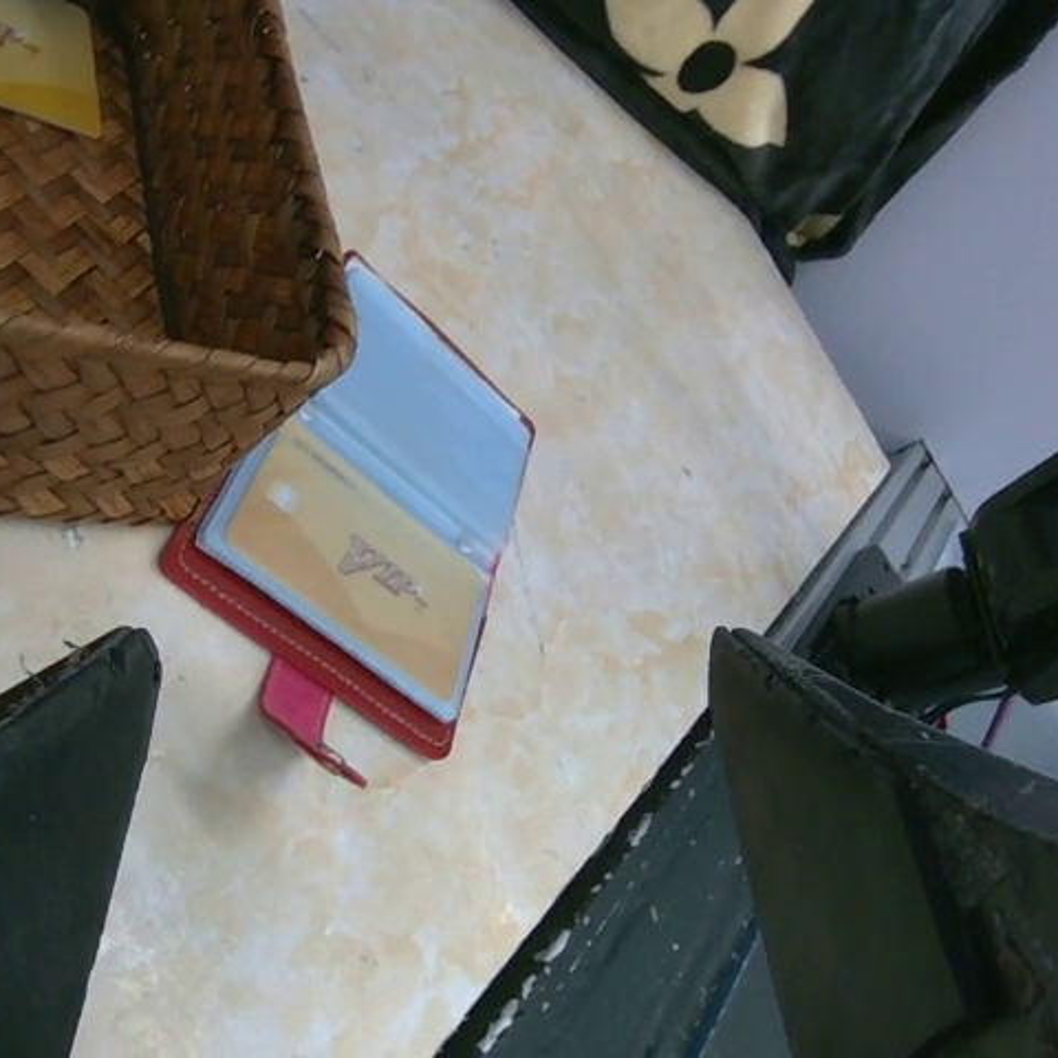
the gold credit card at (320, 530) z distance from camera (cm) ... 28
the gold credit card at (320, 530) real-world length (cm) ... 9
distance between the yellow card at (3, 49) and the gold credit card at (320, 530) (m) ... 0.17
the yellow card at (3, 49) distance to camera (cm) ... 28
